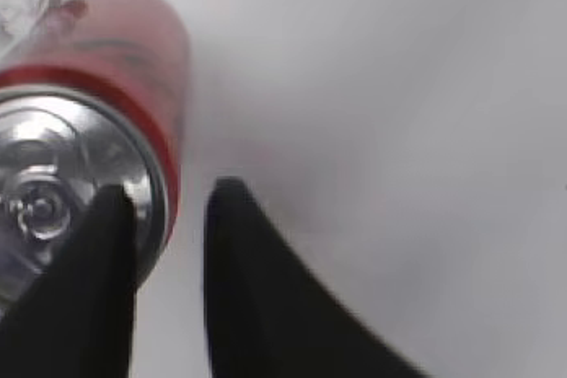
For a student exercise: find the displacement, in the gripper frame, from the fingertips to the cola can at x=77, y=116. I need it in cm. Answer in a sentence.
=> Relative to the gripper's fingertips, the cola can at x=77, y=116 is positioned 1.9 cm left, 0.0 cm up and 4.5 cm forward.
